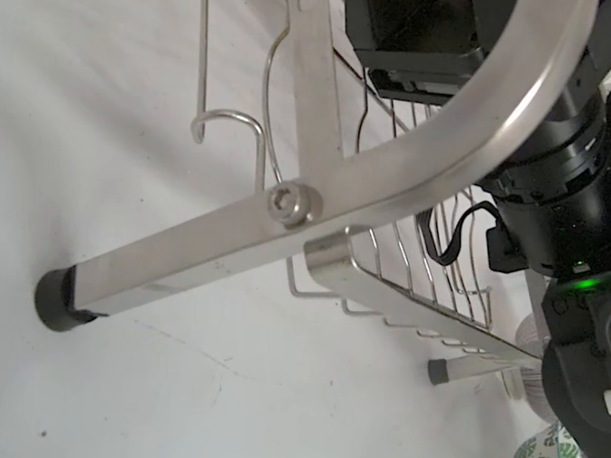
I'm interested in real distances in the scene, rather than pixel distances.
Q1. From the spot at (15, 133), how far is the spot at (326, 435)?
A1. They're about 18.4 cm apart.

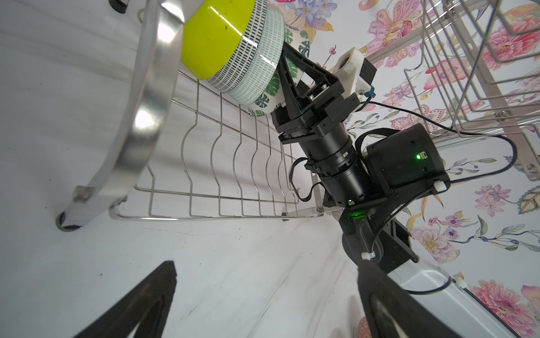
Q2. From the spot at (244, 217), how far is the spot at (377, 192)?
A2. They're about 18.7 cm apart.

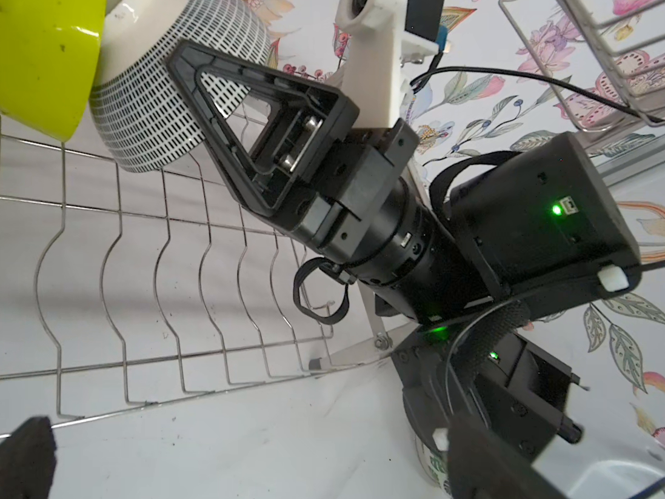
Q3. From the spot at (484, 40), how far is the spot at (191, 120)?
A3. They're about 47.7 cm apart.

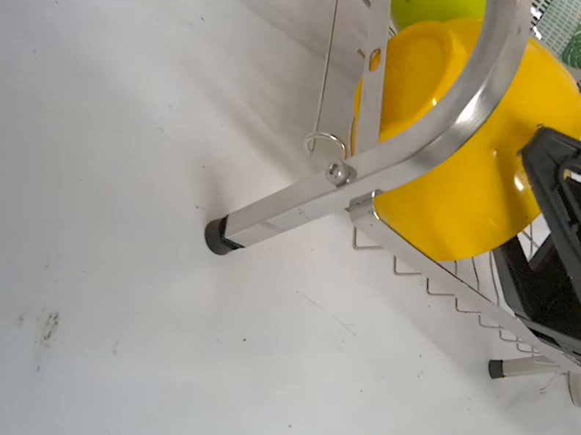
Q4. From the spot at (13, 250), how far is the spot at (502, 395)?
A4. They're about 40.7 cm apart.

